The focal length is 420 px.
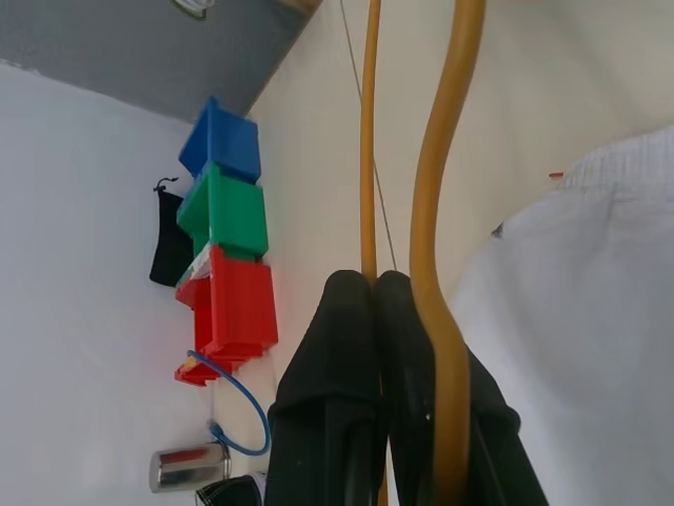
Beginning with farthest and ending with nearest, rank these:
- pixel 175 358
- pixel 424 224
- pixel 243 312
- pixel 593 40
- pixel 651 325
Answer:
pixel 175 358 > pixel 243 312 > pixel 593 40 > pixel 651 325 > pixel 424 224

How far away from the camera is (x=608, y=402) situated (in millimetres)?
185

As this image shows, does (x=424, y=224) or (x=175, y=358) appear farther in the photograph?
(x=175, y=358)

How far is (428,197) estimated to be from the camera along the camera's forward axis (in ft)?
0.205

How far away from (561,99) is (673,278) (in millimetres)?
127

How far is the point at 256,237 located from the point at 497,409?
0.543 meters

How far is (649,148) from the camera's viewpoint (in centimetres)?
19.4

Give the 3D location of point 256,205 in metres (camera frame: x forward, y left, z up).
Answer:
(0.613, 0.119, 0.074)

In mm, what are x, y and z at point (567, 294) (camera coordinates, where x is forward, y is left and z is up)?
(208, -116, -20)

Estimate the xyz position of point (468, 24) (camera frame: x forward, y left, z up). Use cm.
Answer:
(5.9, -1.9, 3.3)

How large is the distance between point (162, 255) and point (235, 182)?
19.9cm

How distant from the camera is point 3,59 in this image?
0.712m

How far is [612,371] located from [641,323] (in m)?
0.025

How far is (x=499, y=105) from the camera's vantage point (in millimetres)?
287

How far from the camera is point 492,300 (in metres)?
0.227

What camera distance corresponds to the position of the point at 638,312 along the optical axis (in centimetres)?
18.4

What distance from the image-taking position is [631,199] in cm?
19.6

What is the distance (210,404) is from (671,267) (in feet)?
2.048

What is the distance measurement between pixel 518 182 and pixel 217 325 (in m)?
0.348

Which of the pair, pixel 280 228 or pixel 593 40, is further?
pixel 280 228

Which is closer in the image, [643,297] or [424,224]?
[424,224]

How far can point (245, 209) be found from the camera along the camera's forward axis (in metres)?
0.597

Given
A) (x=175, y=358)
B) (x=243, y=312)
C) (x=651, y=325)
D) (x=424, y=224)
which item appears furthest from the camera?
(x=175, y=358)
